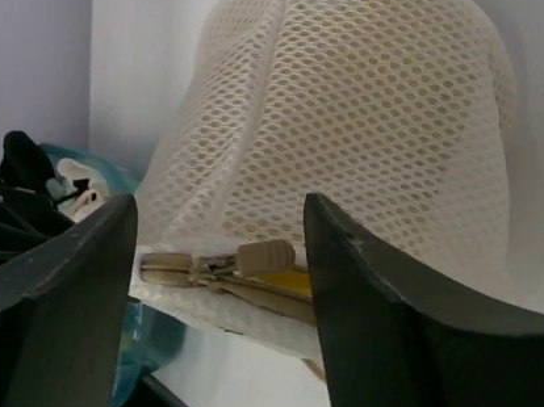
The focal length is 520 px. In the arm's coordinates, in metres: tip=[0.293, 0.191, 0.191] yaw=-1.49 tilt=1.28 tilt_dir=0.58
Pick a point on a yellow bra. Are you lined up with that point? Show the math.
Yellow bra: pixel (293, 281)
Spot straight below the gripper: (409, 201)
Offset right in the image ~ 0.001 m
Offset up in the image ~ -0.024 m
Image right, in the arm's axes = (cos(yaw), sin(yaw)) = (cos(-1.49), sin(-1.49)) = (0.081, -0.997)
Image up, in the arm's axes = (-sin(yaw), cos(yaw)) = (0.997, 0.081)
Move = offset right * image right + offset up * image up = 0.001 * (0.081, -0.997) + (-0.024) * (0.997, 0.081) = (-0.024, -0.003) m
New position = tip + move = (0.293, 0.191) + (-0.024, -0.003) = (0.269, 0.188) m
Length of the move = sqrt((-0.024)**2 + (-0.003)**2) = 0.024 m
Lined up (within 0.02 m)? 0.024 >= 0.02, so no
